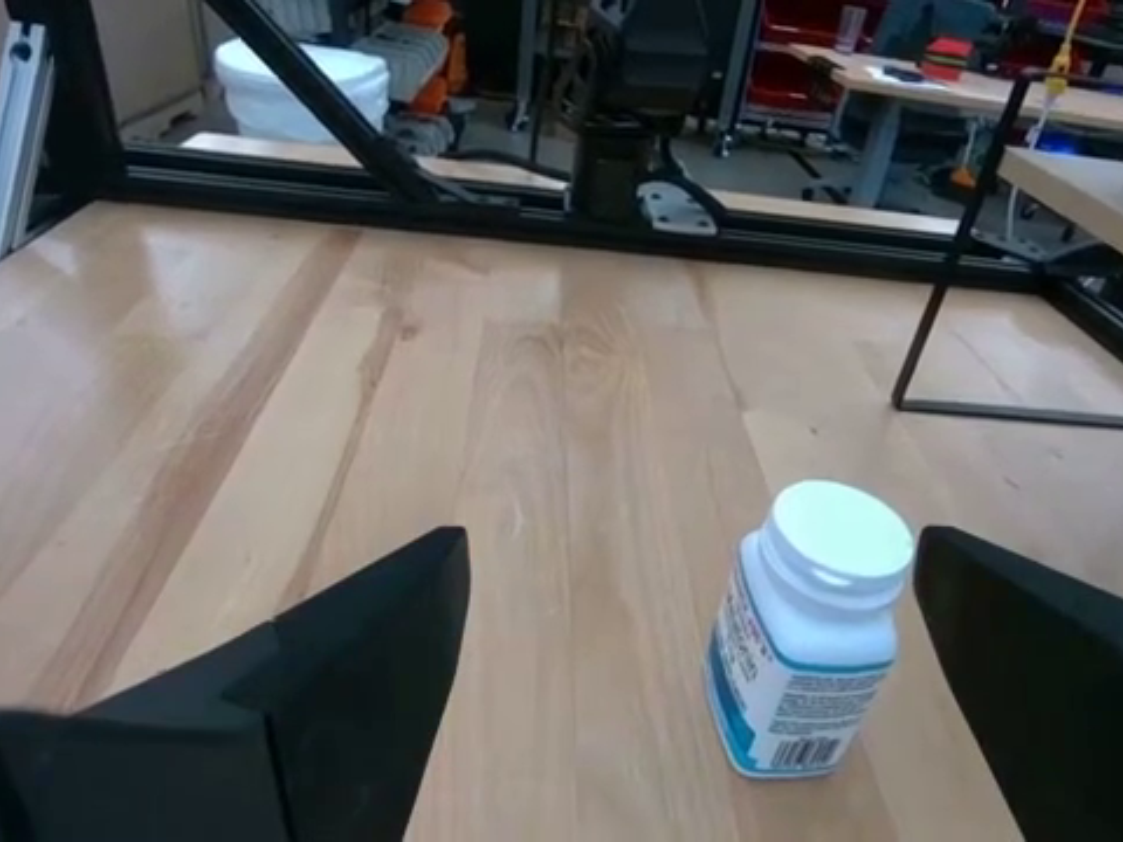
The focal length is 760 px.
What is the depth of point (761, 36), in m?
3.32
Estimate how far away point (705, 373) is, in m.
0.43
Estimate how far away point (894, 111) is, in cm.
238.7
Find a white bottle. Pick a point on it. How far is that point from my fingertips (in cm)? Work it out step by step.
Where the fingertips would meet: at (691, 551), depth ≈ 10.9 cm
White bottle: at (798, 656), depth ≈ 19.8 cm
Forward = object depth − fingertip depth = 19.8 − 10.9 = 8.9 cm
Right of the fingertips ≈ 3.7 cm
Down from the fingertips ≈ 4.3 cm
Distance = √(forward² + right² + down²) = √(8.9² + 3.7² + 4.3²) = 10.6 cm
